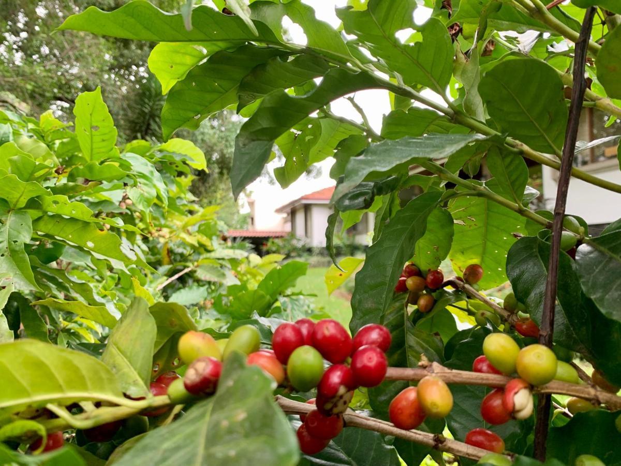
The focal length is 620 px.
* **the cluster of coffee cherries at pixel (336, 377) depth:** 0.199 m.
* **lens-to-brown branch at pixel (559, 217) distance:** 0.244 m.
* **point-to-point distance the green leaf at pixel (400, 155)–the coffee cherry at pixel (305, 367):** 0.089 m.
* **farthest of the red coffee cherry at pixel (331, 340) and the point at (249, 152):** The point at (249, 152).
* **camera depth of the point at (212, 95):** 0.345 m.
